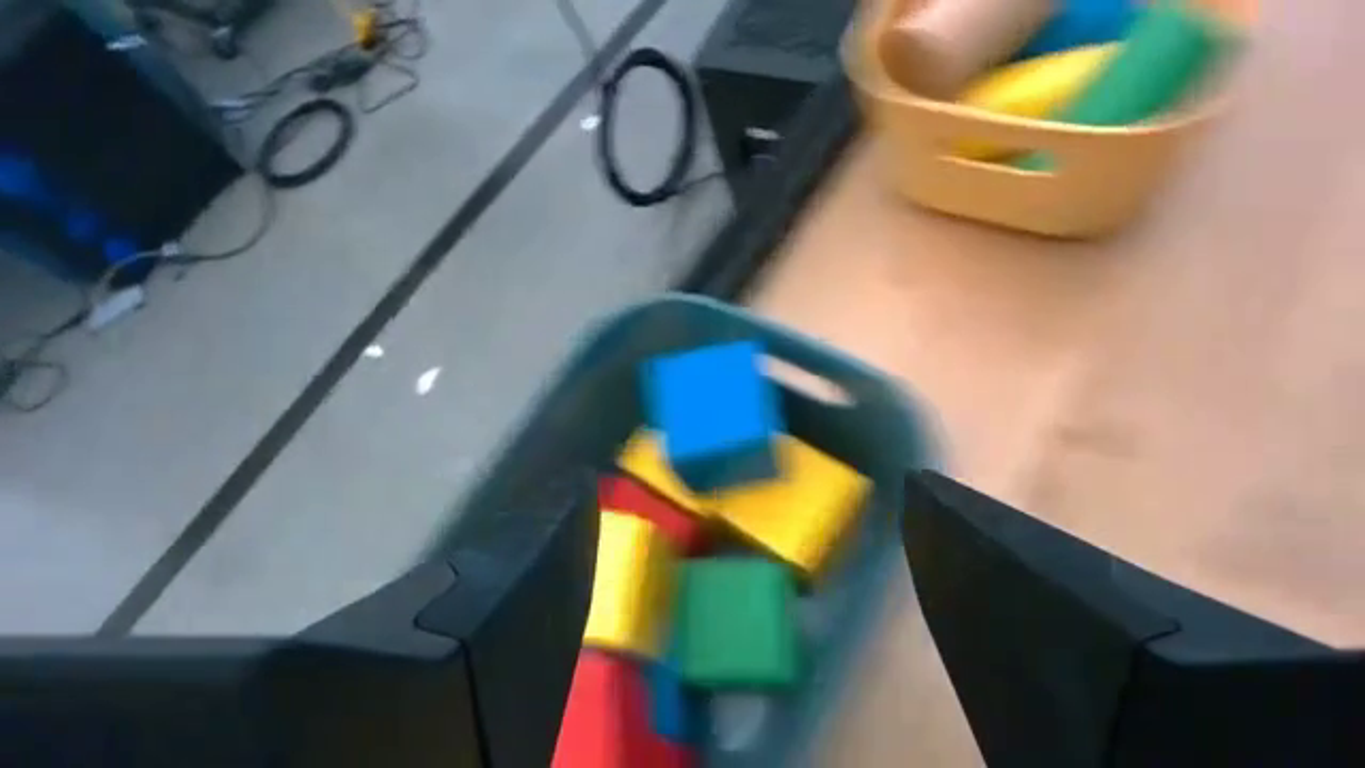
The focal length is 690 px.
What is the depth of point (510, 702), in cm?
6.9
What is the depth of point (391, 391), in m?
1.325
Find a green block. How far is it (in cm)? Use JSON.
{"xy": [736, 638], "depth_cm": 16.9}
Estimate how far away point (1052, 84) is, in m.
0.221
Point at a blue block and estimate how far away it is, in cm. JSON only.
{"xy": [709, 387], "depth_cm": 17.1}
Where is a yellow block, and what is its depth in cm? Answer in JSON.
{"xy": [632, 585], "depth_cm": 15.4}
